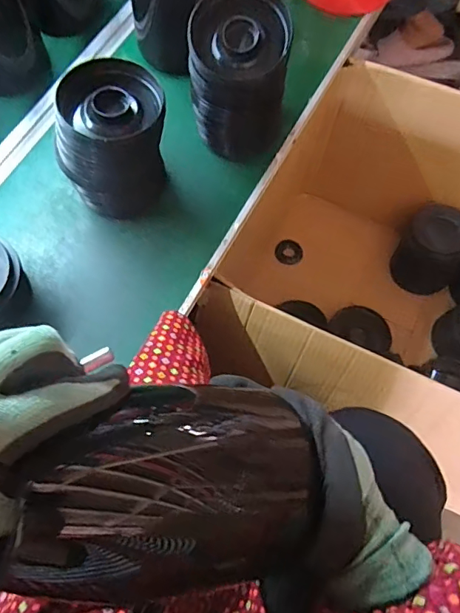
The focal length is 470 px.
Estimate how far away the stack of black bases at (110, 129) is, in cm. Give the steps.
Endpoints: (110, 57), (110, 219)
True size ≈ 20.7 cm
Apparent size = 219 − 57 = 162 px
Distance = focal length × true size ÷ apparent size = 470 × 20.7 ÷ 162 = 60.1 cm
